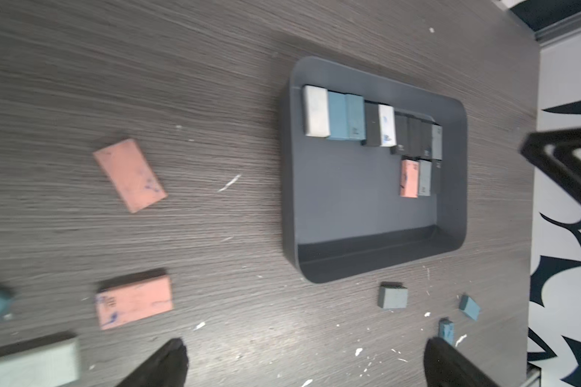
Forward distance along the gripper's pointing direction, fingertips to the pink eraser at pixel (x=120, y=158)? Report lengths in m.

0.108 metres.

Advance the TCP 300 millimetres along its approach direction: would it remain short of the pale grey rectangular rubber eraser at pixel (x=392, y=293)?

No.

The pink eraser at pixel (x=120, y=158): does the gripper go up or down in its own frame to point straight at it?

Up.

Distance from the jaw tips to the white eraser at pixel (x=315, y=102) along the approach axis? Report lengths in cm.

20.5 centimetres.

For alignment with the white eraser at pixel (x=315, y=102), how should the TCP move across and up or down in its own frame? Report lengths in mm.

Right: 15 millimetres; up: 69 millimetres.

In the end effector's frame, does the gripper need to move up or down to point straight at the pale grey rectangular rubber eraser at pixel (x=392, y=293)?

Down.

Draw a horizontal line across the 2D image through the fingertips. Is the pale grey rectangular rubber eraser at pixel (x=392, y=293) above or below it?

Above.

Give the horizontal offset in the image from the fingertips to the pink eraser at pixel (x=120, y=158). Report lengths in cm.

Left: 12.6 centimetres.

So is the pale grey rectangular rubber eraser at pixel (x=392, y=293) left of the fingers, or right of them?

Right.

